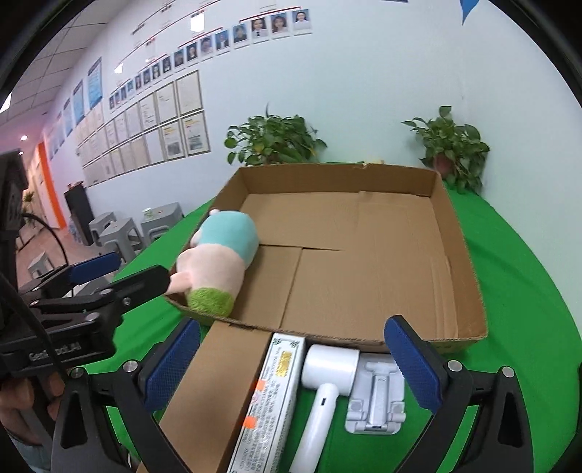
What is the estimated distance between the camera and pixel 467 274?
254 mm

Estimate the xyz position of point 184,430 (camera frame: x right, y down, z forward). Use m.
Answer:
(-0.104, 0.177, 0.151)

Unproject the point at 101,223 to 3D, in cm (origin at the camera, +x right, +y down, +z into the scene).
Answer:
(-283.3, -44.3, 246.1)

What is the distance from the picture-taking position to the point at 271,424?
6.32 inches

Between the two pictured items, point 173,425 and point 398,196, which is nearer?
point 173,425

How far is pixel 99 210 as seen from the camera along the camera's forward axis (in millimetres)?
2972

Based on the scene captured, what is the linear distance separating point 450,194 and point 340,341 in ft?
2.49

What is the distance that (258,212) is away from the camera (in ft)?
1.66

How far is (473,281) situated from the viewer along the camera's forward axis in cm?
23.2

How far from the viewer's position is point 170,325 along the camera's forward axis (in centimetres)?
32.6

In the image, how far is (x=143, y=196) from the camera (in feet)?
7.71

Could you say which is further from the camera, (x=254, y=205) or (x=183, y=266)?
(x=254, y=205)

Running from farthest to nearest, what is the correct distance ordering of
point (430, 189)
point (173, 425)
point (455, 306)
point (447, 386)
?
point (430, 189), point (455, 306), point (173, 425), point (447, 386)

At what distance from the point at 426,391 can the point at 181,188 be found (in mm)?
2450

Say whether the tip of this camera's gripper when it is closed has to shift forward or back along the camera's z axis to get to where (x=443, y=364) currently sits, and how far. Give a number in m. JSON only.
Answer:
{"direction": "back", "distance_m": 0.065}

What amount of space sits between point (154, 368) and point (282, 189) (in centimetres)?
52.8

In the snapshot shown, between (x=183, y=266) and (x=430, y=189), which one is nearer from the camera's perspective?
(x=183, y=266)

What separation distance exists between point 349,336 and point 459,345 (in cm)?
14.8

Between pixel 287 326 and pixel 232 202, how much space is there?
0.34 meters

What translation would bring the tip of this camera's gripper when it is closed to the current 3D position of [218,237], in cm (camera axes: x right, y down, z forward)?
(-11.2, -6.1, 20.7)

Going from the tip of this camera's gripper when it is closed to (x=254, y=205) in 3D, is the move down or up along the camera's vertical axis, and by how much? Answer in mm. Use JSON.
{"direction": "up", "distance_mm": 151}

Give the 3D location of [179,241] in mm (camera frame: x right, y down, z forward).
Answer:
(-295, -29, 552)

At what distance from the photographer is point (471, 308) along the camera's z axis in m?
0.22

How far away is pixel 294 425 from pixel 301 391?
0.04 metres

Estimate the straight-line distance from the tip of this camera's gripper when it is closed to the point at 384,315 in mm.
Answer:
216

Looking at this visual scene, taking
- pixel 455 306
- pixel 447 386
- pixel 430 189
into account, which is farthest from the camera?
pixel 430 189

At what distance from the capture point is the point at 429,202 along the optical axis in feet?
1.48
